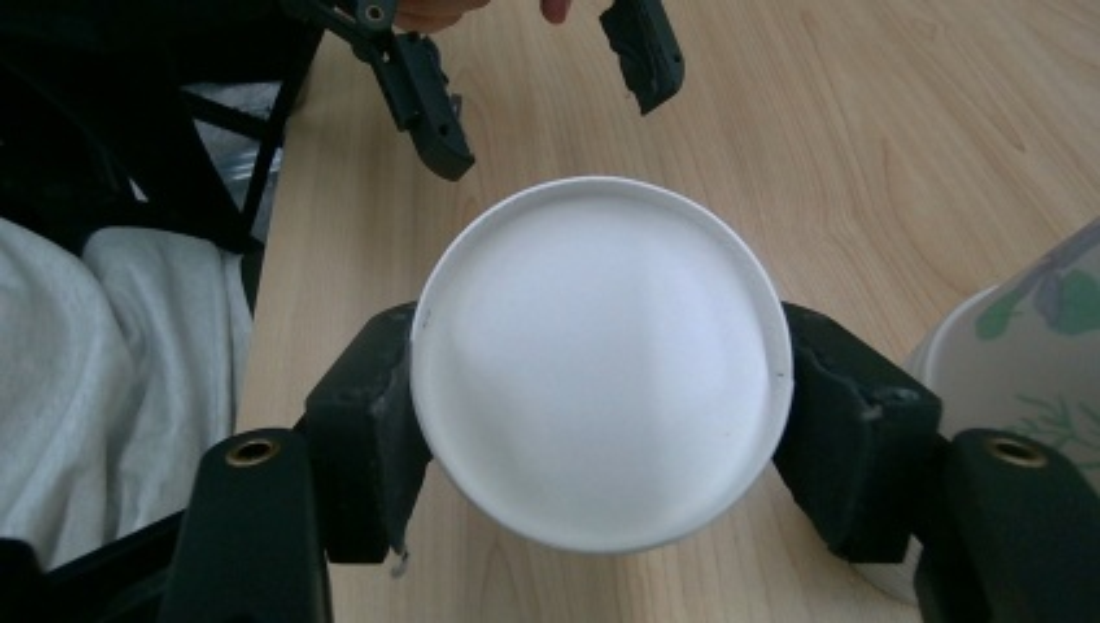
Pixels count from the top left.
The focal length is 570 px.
(1) check: width of the white paper cup located at <600, 341> < 4 cm? Write 1 for yes and 0 for no.
Solution: 0
